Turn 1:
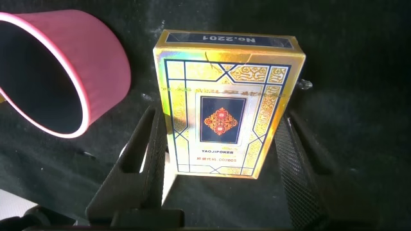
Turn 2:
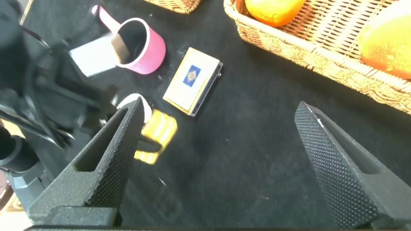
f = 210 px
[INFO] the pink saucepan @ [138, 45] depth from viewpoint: 41.4 cm
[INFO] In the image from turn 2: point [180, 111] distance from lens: 35.8 cm
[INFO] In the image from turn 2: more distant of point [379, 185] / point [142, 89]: Point [142, 89]
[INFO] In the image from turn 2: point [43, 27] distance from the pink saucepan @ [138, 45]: 37.6 cm
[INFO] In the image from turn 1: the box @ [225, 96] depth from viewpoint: 10.9 cm
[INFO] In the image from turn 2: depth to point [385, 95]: 21.8 cm
